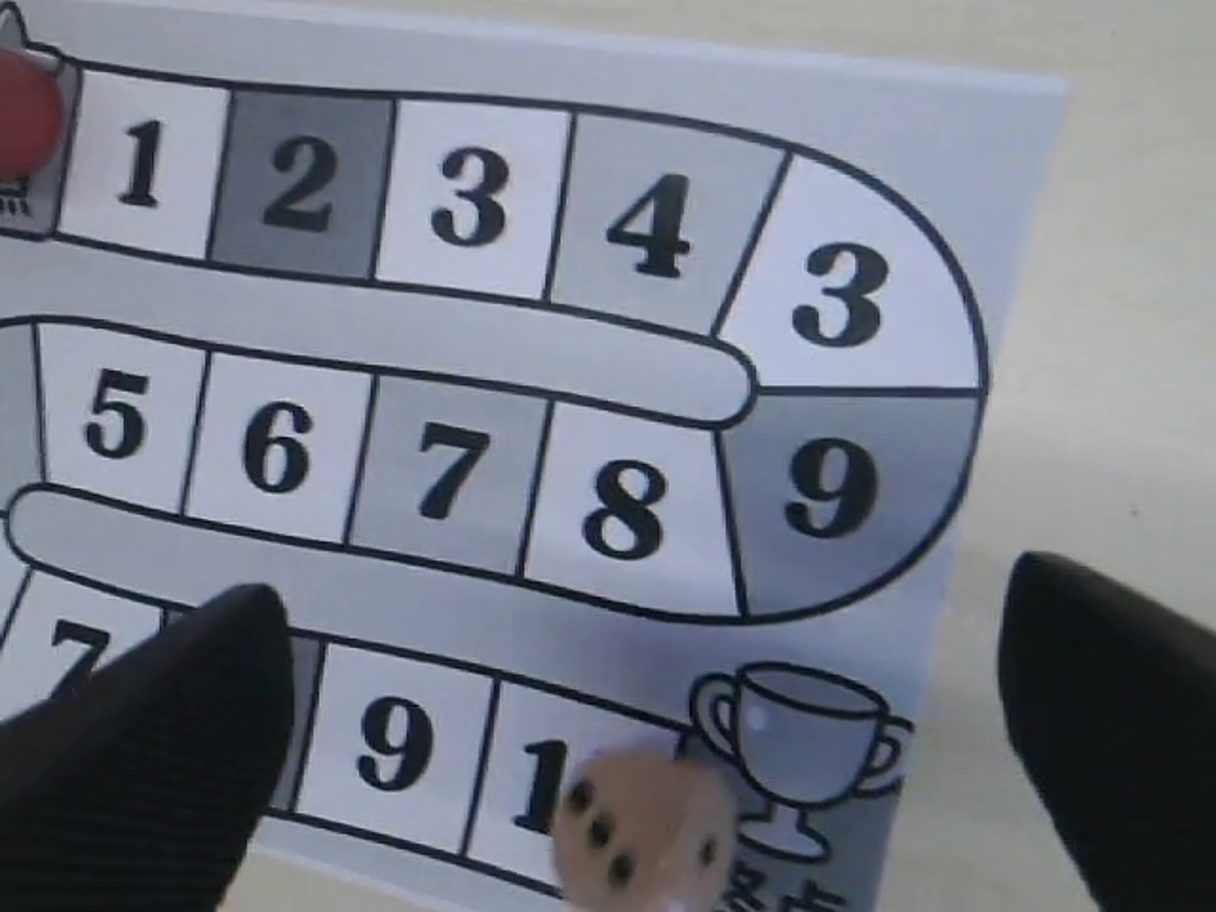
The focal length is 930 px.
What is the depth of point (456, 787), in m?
0.230
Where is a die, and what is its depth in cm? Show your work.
Pixel: (643, 835)
Endpoints: (550, 829), (734, 829)
Size in the image = 734 - 550 = 184 px
True size ≈ 4.1 cm
Distance = focal length * true size / size in the image = 930 * 4.1 / 184 = 20.7 cm
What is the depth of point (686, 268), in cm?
21.3
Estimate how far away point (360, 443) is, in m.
0.234
